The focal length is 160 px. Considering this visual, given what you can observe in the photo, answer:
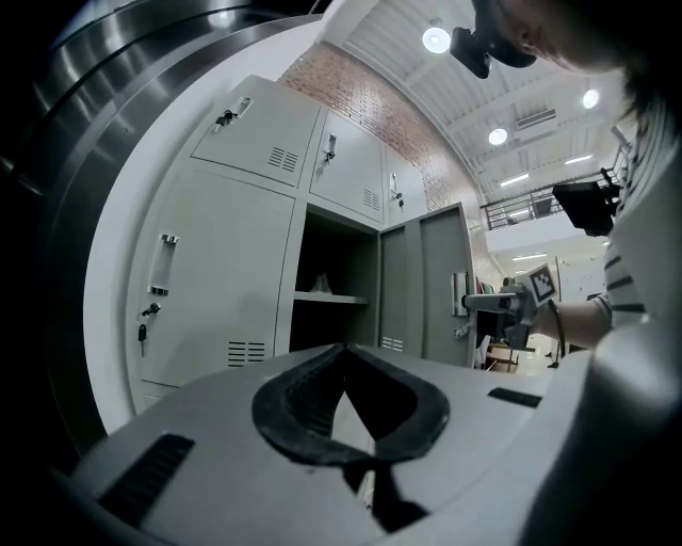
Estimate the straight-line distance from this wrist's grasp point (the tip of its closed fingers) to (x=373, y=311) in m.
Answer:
0.366

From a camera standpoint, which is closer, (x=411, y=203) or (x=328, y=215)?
(x=328, y=215)

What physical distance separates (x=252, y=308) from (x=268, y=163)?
32.6 centimetres

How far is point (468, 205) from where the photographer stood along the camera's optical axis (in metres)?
3.003

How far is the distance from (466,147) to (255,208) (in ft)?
20.933

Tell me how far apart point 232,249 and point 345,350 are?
281mm

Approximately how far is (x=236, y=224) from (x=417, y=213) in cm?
66.9

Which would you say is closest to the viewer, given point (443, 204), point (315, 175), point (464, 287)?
point (464, 287)

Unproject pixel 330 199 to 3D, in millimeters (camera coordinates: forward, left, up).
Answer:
(402, 28, 186)

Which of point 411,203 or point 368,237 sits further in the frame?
point 411,203

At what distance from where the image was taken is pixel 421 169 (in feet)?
5.763

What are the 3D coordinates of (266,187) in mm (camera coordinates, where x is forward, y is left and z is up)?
(313, 164, 184)

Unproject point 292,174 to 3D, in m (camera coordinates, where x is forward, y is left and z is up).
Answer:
(0.350, 0.119, 0.235)

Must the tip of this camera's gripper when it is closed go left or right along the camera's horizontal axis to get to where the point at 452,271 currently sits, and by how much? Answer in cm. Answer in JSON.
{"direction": "right", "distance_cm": 23.4}

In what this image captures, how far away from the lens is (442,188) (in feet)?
6.921

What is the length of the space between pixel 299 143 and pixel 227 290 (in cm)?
41.6

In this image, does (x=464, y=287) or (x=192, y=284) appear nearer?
(x=192, y=284)

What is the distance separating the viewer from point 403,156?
1534 mm

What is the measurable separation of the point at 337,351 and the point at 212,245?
11.50 inches

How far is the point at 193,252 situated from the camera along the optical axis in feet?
0.741

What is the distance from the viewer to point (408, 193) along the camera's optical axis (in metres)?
0.631

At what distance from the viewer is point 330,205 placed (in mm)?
399

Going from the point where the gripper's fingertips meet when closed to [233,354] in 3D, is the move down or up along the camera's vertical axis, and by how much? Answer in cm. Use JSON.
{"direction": "down", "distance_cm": 9.9}

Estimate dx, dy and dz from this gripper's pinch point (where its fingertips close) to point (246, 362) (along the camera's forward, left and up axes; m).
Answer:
(0.140, 0.184, -0.117)

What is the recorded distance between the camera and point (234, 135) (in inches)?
10.82

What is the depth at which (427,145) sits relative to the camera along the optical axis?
7.118 feet

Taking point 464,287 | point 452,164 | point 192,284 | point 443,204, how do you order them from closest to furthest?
point 192,284 → point 464,287 → point 443,204 → point 452,164
